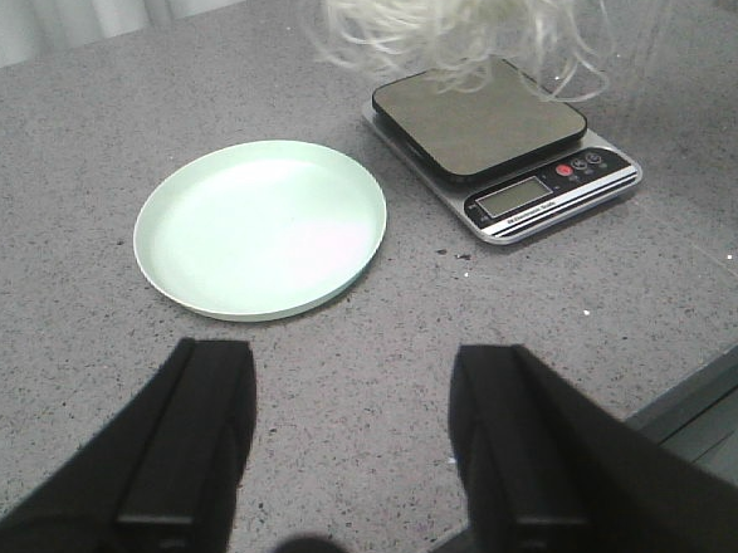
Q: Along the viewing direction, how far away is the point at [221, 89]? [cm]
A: It's 60.3 cm away.
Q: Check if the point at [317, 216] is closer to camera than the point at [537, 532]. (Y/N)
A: N
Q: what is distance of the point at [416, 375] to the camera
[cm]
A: Its depth is about 37.9 cm.
